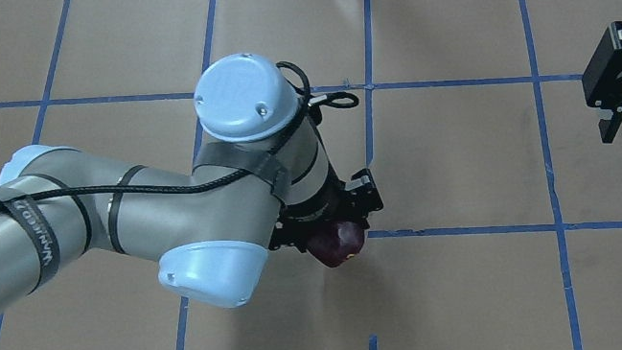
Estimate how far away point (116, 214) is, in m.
0.52
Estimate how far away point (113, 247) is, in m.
0.55
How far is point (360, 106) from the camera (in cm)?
96.1
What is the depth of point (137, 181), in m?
0.52
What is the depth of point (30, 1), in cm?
109.4
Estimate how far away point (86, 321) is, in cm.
85.9
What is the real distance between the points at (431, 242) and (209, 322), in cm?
30.2
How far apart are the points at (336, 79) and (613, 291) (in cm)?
48.9
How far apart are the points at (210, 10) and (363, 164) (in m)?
0.38
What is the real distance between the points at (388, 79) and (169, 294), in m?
0.44
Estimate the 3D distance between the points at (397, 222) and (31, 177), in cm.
49.0
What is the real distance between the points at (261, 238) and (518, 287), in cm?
42.5
